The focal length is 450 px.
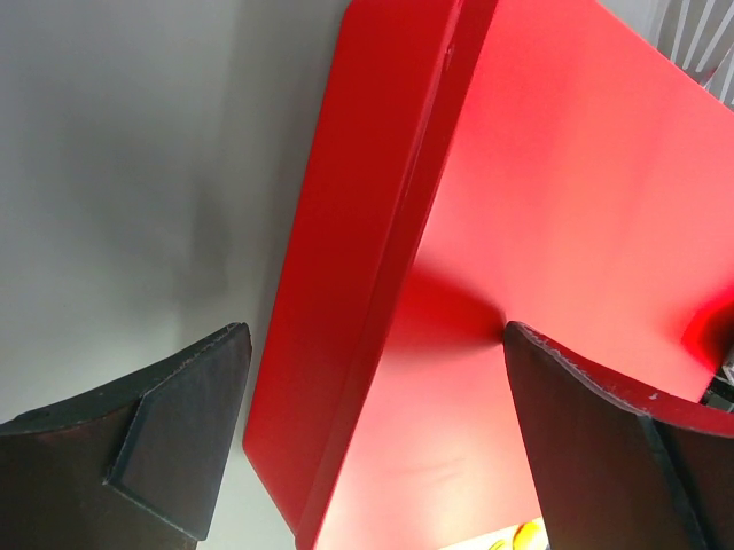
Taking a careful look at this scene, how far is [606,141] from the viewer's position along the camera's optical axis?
0.139 meters

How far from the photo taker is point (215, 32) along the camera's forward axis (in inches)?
5.12

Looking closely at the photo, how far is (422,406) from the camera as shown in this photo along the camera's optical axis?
0.464 feet

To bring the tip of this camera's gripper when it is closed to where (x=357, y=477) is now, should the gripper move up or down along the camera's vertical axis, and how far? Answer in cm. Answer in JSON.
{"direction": "down", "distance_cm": 4.4}

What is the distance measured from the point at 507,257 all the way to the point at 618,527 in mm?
76

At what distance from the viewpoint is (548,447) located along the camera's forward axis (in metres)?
0.108

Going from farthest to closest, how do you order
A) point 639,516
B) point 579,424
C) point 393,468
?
point 393,468, point 579,424, point 639,516

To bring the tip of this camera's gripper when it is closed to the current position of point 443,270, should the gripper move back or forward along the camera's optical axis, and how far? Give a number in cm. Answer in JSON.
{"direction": "back", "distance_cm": 2.6}

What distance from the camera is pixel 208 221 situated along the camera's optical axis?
0.489 feet

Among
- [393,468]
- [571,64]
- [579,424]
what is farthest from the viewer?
[393,468]

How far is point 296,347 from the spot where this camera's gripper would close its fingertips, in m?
0.029

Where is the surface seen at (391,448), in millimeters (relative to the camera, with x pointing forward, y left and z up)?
(142, -6, -55)

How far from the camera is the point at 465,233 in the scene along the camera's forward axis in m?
0.122

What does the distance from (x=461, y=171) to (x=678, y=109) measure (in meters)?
0.094

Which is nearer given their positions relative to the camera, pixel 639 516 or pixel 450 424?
pixel 639 516

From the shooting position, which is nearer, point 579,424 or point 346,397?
point 579,424

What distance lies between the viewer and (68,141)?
118 mm

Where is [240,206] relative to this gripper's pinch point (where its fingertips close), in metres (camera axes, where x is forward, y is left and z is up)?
(0.005, 0.047, 0.043)

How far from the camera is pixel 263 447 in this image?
17.2 cm

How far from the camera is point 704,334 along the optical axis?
0.236 meters

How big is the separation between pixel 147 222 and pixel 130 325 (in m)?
0.035

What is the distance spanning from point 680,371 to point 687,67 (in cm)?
22.3

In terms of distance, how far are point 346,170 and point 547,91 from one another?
0.061m

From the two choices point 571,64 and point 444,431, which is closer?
point 571,64

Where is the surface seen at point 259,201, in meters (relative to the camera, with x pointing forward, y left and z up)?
(0.157, 0.040, 0.026)

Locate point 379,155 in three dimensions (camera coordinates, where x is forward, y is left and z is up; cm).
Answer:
(12.6, -0.2, 3.4)

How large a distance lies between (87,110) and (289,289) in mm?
81
